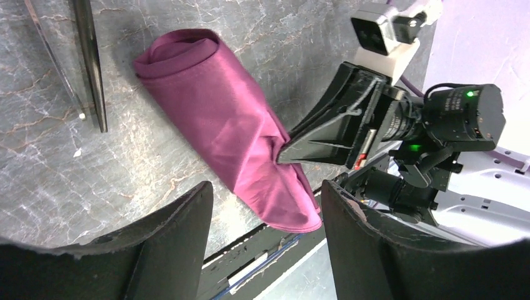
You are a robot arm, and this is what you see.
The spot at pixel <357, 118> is 0.090 m above the table.
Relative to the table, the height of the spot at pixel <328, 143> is 0.076 m.
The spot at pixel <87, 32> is 0.000 m above the table.
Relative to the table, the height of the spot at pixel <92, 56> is 0.000 m.
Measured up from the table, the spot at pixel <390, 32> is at 0.102 m.
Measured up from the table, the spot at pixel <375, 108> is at 0.101 m.
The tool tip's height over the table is 0.122 m.
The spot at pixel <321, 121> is 0.069 m above the table.
